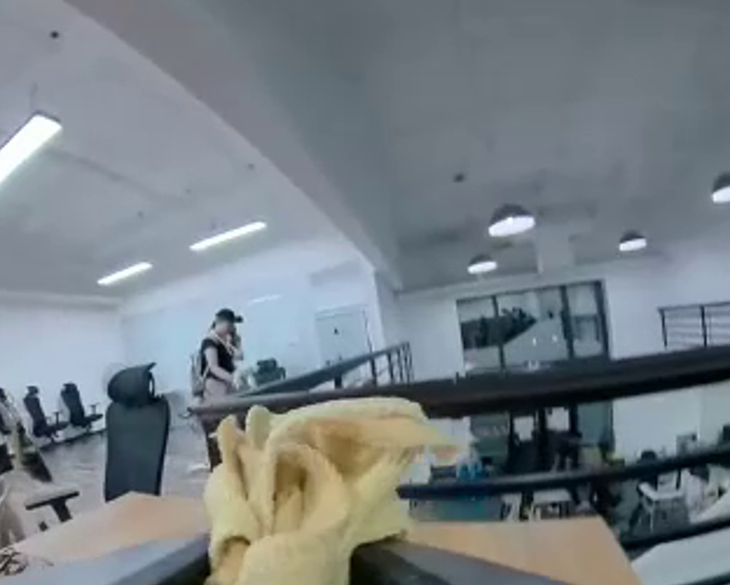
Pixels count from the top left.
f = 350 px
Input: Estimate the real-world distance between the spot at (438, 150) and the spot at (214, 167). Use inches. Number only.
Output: 103.6
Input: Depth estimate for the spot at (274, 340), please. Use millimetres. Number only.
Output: 5208
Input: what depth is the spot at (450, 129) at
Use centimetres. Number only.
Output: 389.2
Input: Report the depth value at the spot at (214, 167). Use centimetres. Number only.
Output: 392.0
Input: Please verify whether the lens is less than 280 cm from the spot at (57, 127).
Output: yes
